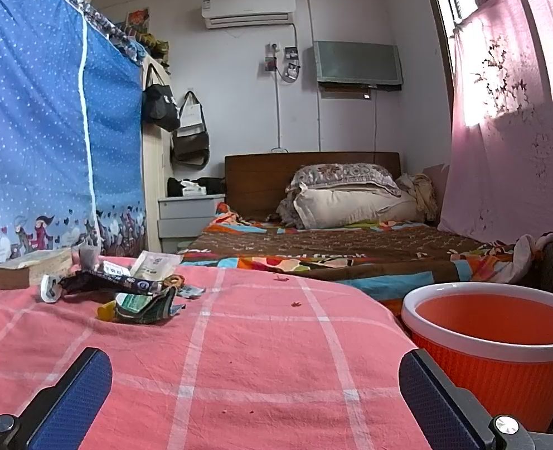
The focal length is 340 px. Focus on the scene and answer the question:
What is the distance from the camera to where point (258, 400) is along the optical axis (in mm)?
196

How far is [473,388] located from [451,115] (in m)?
2.02

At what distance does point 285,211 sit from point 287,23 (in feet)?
5.69

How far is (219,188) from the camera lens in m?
2.66

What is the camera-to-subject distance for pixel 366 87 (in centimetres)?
274.2

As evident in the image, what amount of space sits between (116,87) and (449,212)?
6.460ft

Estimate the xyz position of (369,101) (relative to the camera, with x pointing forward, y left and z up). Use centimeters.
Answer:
(275.2, -81.0, 106.6)

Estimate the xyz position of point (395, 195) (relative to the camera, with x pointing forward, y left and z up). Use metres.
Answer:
(2.221, -0.804, 0.205)

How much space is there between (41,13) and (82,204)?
81.2 centimetres

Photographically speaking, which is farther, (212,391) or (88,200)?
(88,200)

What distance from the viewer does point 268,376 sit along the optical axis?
0.718 ft

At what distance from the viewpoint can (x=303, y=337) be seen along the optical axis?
26.7 centimetres

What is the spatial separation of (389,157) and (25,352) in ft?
9.36

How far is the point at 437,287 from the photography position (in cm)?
48.6

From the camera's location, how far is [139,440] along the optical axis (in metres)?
0.16

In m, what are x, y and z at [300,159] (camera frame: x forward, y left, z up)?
(2.689, -0.190, 0.515)

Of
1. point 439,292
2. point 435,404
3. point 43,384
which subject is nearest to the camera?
point 435,404

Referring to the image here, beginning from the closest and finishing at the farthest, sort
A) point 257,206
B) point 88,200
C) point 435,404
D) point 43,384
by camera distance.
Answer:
point 435,404
point 43,384
point 88,200
point 257,206

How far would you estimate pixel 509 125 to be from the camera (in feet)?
4.25

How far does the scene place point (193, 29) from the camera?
2700 mm

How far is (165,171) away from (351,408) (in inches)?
102.02

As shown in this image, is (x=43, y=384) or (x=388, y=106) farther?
(x=388, y=106)

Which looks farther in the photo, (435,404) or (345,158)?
(345,158)
